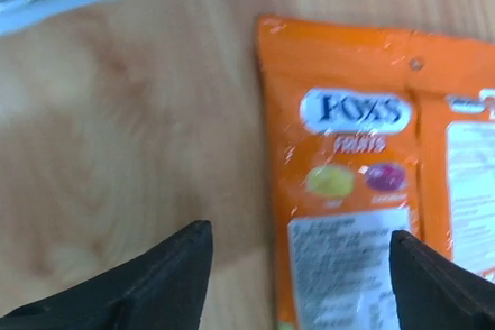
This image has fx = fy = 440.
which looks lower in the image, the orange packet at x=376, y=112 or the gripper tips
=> The gripper tips.
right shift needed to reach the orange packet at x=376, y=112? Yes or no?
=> Yes.
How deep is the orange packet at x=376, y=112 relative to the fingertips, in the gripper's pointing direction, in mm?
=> 38mm.
